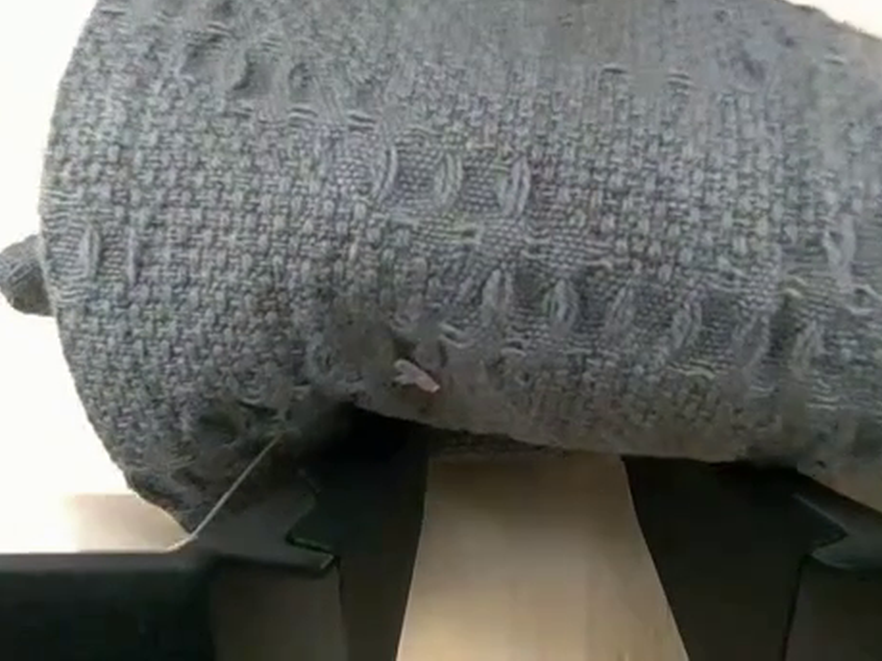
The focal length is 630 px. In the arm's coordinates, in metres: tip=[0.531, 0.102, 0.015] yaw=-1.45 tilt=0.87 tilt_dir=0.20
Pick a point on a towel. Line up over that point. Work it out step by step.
Towel: pixel (554, 258)
Spot straight below the gripper: (533, 424)
Error right in the image ≈ 0.002 m
Error up in the image ≈ 0.003 m
Image right, in the arm's axes = (cos(yaw), sin(yaw)) = (cos(-1.45), sin(-1.45)) = (0.121, -0.993)
Image up, in the arm's axes = (-sin(yaw), cos(yaw)) = (0.993, 0.121)
Move = error right × image right + error up × image up = 0.002 × (0.121, -0.993) + 0.003 × (0.993, 0.121) = (0.003, -0.002) m
New position = tip + move = (0.531, 0.102) + (0.003, -0.002) = (0.534, 0.100) m
Distance to move = √(0.003² + (-0.002)²) = 0.004 m
Lined up before moving (within 0.02 m)? 0.004 < 0.02, so yes
